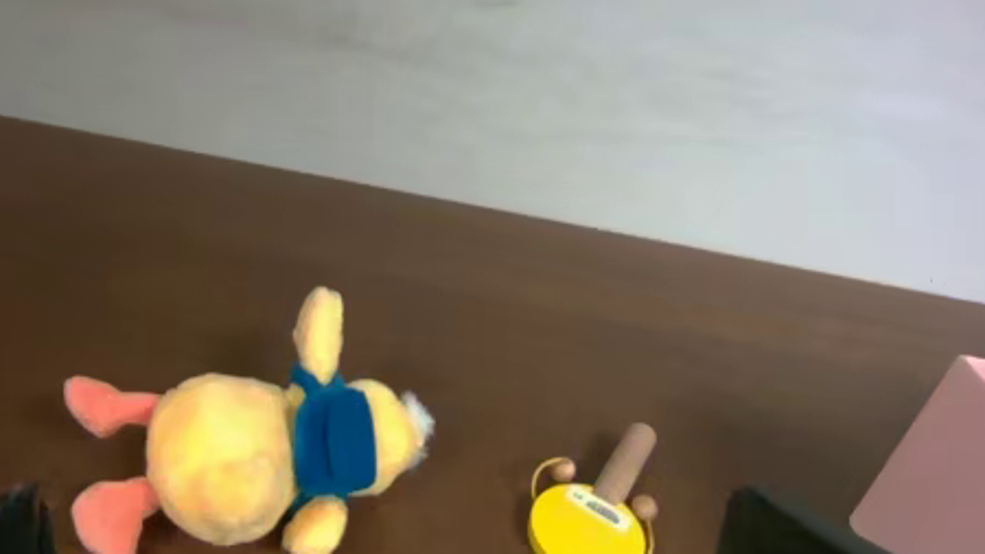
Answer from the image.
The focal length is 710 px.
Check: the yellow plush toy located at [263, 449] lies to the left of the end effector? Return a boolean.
True

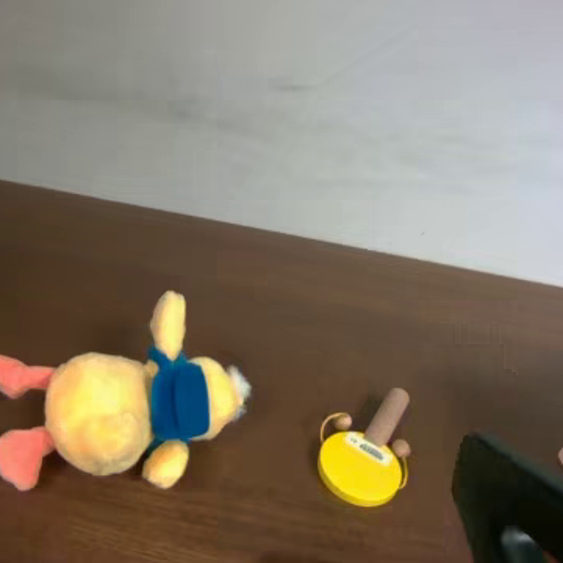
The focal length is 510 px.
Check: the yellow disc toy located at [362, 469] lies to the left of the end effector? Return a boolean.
False

